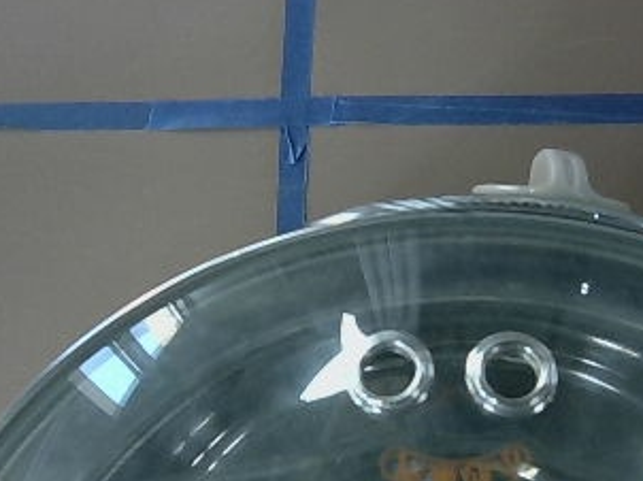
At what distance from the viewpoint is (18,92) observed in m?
0.354

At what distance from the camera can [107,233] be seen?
34.2cm

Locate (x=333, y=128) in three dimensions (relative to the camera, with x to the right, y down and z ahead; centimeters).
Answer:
(0.4, -3.7, 33.6)

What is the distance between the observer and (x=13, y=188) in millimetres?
350

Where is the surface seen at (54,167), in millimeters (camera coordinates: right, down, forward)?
(-92, -25, 348)

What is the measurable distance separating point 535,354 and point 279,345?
0.188ft

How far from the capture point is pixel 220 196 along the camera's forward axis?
1.110 feet

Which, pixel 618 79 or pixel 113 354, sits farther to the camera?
pixel 618 79

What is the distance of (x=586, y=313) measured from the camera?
199 mm

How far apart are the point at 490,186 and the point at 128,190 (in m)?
0.123

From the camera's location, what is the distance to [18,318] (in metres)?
0.342

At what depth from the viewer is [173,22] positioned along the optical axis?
1.148 ft

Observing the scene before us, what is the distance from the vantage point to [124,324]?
194 mm

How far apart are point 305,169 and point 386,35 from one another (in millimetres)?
53

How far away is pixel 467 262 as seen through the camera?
19.6cm

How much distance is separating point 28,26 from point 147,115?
0.177 ft

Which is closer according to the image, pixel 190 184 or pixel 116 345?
pixel 116 345

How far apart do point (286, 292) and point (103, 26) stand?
0.618 ft

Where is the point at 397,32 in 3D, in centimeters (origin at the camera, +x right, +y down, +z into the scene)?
(2.6, -6.9, 33.8)

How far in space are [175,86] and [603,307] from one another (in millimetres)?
196

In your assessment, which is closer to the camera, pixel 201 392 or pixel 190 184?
pixel 201 392
